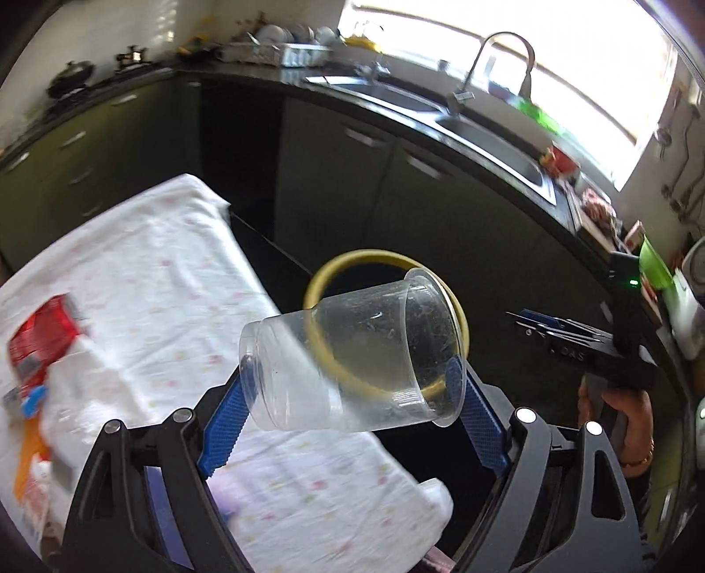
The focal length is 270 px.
Distance, the yellow-rimmed bin @ <374, 255> to the point @ <498, 145>? Report lengths in millimeters.
714 mm
Looking at this photo, would you say the point @ <498, 145> is nearer to the camera than the white patterned cloth @ <153, 286>?
no
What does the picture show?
A gripper with blue pads holds a clear cup in a kitchen, beside a table with a patterned white cloth, while a hand holds another device at the right.
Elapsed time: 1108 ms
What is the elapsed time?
1108 ms
What's the distance from my viewpoint to the yellow-rimmed bin @ <374, 255>? Report lengths in millimeters.
416 mm
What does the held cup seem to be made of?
It seems to be made of clear plastic.
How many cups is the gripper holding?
Just one
